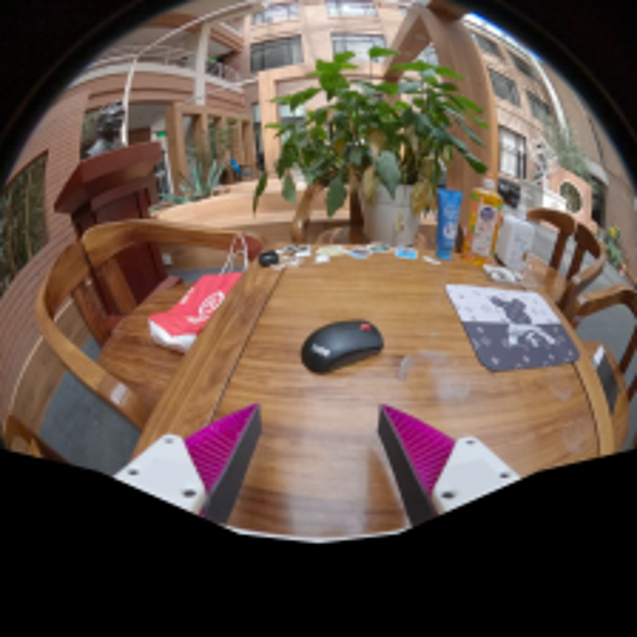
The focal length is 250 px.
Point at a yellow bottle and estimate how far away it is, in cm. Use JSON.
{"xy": [484, 203], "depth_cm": 39.9}
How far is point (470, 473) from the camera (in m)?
0.068
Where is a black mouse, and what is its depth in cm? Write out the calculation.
Location: (334, 345)
Edges: (302, 358), (376, 330)
Size in pixels = sqrt((376 - 302)^2 + (358 - 330)^2) = 79 px
Actual size ≈ 9.3 cm
Distance = focal length * actual size / size in pixels = 250 * 9.3 / 79 = 29.4 cm
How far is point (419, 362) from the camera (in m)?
0.276
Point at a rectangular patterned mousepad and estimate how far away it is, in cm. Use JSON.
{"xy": [507, 331], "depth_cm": 30.1}
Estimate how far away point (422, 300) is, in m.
0.379
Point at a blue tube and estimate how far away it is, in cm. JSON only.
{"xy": [450, 203], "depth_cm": 43.2}
